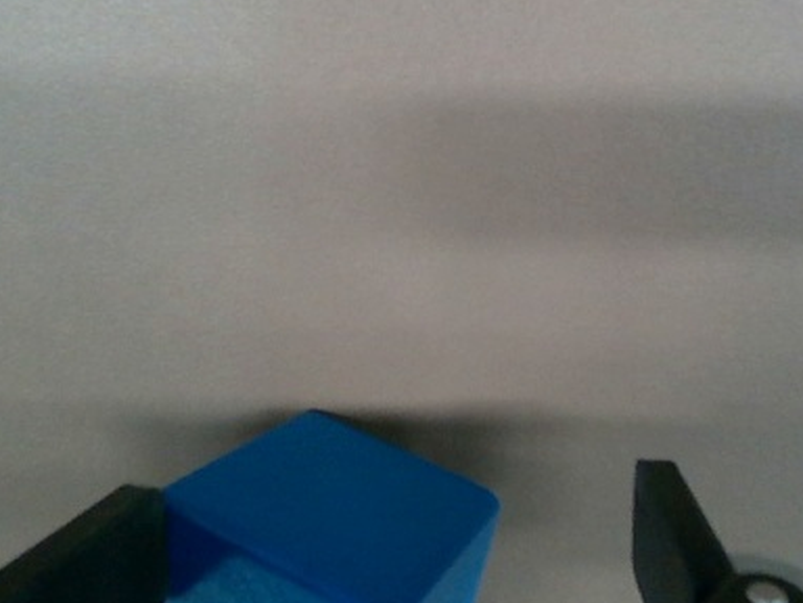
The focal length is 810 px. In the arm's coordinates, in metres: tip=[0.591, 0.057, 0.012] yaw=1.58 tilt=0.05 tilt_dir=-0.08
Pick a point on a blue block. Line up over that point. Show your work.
Blue block: pixel (325, 549)
Going straight down, the gripper lands at: (405, 480)
Gap right in the image ≈ -0.013 m
Gap up in the image ≈ 0.001 m
Image right, in the arm's axes = (cos(yaw), sin(yaw)) = (cos(1.58), sin(1.58)) = (-0.009, 1.000)
Image up, in the arm's axes = (-sin(yaw), cos(yaw)) = (-1.000, -0.009)
Move = gap right · image right + gap up · image up = -0.013 · (-0.009, 1.000) + 0.001 · (-1.000, -0.009) = (-0.001, -0.013) m
Goal = tip + move = (0.591, 0.057) + (-0.001, -0.013) = (0.590, 0.044) m
Length of the move = √((-0.001)² + (-0.013)²) = 0.013 m
Lined up already (within 0.02 m)? 0.013 < 0.02, so yes
